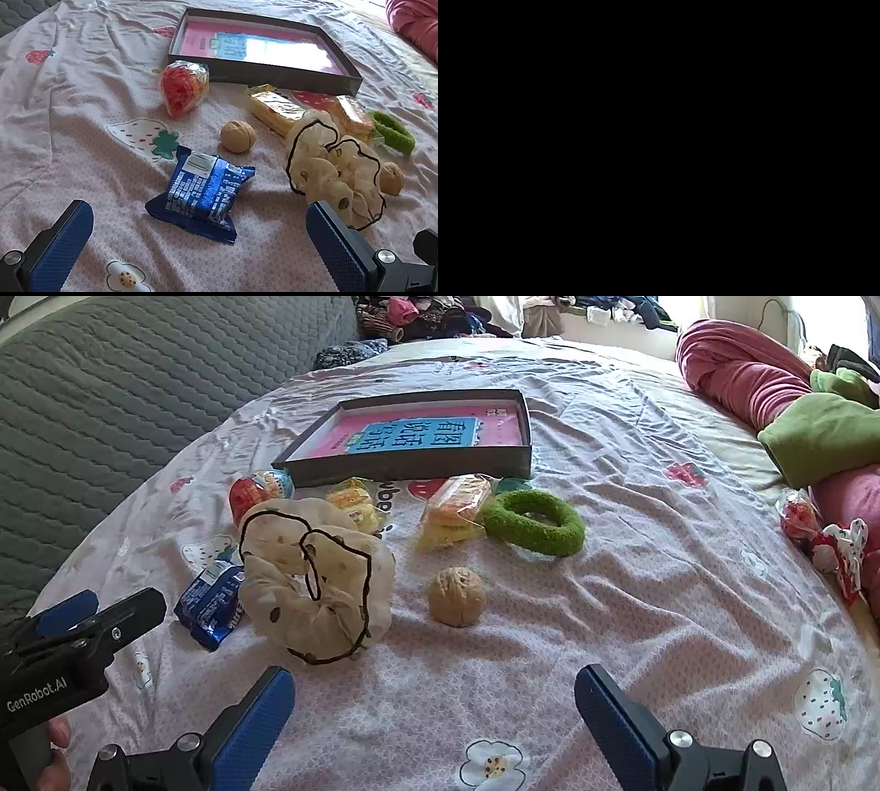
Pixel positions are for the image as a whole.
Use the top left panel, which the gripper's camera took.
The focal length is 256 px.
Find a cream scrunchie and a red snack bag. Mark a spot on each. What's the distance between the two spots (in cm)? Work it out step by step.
Cream scrunchie: pixel (333, 167), depth ≈ 16.2 cm
Red snack bag: pixel (183, 86), depth ≈ 25.7 cm
Offset in the image plane ≈ 13.2 cm
Depth offset = 25.7 - 16.2 = 9.5 cm
Total distance = √(offset in the image plane² + depth offset²) = √(13.2² + 9.5²) = 16.3 cm
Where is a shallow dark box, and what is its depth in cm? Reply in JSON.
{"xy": [288, 78], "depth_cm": 34.6}
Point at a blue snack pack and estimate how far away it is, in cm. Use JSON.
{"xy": [201, 192], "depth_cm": 18.4}
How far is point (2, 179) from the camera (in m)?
0.183
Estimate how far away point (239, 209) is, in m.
0.195
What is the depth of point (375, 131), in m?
0.240
